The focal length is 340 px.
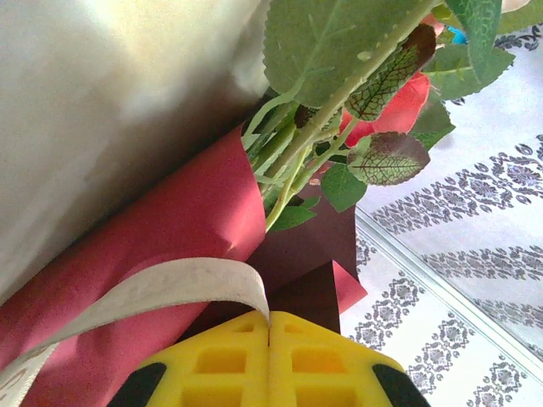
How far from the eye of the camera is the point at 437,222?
538mm

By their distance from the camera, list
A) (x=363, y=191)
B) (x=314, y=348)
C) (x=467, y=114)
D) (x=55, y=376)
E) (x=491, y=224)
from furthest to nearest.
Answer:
(x=491, y=224)
(x=467, y=114)
(x=363, y=191)
(x=55, y=376)
(x=314, y=348)

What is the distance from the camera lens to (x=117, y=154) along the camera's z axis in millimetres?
100

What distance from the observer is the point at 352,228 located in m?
0.292

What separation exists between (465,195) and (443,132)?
27.3 centimetres

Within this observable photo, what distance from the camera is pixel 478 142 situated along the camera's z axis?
339 millimetres

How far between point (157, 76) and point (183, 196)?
0.033m

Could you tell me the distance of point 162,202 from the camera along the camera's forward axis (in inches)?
3.82

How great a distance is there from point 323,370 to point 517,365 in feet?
2.861

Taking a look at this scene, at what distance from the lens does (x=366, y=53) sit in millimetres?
90

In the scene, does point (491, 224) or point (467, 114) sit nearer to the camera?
point (467, 114)

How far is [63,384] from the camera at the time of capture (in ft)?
0.304

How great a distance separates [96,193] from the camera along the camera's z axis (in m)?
0.105

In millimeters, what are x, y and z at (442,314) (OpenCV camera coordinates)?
(382, 233, 715)

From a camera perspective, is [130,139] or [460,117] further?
[460,117]

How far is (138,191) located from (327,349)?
0.304 ft

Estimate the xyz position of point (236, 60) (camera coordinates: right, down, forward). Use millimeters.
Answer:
(-11, -52, 119)
